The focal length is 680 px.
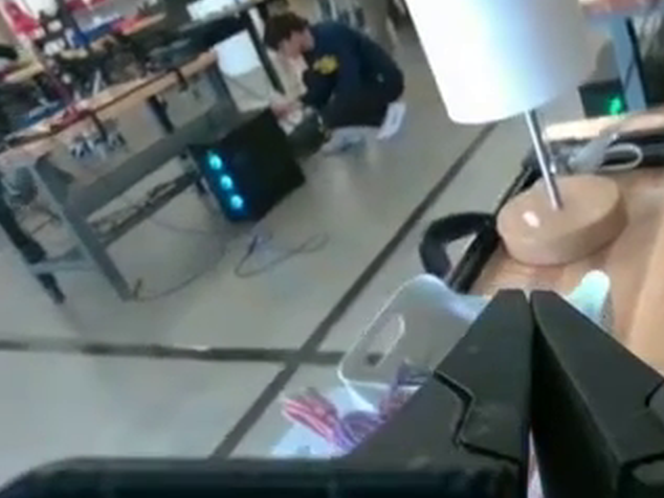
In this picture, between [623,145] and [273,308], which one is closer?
[623,145]

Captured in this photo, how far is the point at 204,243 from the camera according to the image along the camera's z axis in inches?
156.37

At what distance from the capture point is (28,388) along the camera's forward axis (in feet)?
10.630

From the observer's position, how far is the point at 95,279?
4122mm

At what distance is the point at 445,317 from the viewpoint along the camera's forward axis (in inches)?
24.35

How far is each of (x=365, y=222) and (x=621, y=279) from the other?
2.679m

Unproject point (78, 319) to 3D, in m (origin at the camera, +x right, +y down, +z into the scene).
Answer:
(-1.222, 0.342, 3.689)

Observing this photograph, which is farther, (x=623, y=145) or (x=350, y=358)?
(x=623, y=145)

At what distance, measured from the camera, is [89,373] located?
122.19 inches

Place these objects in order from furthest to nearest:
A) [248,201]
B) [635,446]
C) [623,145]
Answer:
[248,201] > [623,145] > [635,446]

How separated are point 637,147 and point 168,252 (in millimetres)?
3510

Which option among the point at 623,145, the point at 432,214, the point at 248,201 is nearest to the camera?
the point at 623,145

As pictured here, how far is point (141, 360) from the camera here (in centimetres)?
299.2

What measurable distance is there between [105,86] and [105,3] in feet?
4.332

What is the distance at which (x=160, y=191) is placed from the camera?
4.193 metres

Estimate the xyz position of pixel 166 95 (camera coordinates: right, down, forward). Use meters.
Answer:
(-0.992, -0.956, 4.429)

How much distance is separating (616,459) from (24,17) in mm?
5556

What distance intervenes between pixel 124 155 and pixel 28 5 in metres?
1.831

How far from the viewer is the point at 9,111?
4.105m

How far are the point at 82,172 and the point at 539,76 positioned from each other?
3.791 metres

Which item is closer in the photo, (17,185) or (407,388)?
(407,388)

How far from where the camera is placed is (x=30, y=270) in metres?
4.325

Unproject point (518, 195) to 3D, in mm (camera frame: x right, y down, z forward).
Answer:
(222, -63, 783)
